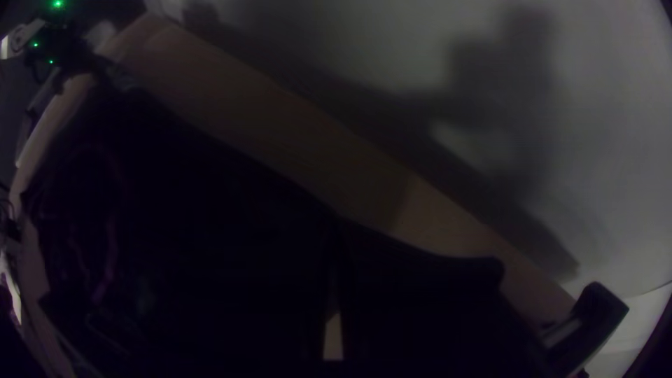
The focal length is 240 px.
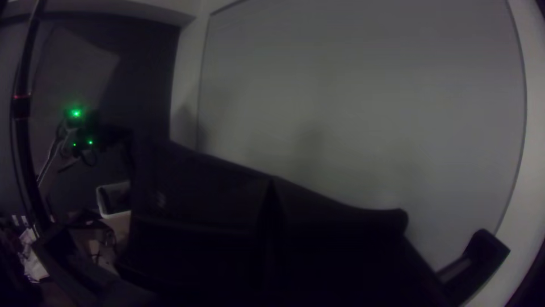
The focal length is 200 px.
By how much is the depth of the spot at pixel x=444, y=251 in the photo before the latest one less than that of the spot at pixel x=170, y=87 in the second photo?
1348 mm
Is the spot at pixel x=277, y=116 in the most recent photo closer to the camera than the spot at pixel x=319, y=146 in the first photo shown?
no
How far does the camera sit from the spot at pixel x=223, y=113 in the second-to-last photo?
about 264 mm
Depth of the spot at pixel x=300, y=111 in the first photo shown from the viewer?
about 270 mm
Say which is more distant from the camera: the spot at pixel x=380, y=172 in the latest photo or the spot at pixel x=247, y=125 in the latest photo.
the spot at pixel x=247, y=125 in the latest photo
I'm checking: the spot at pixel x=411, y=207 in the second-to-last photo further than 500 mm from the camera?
no
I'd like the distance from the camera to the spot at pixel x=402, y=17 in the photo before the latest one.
about 236 mm
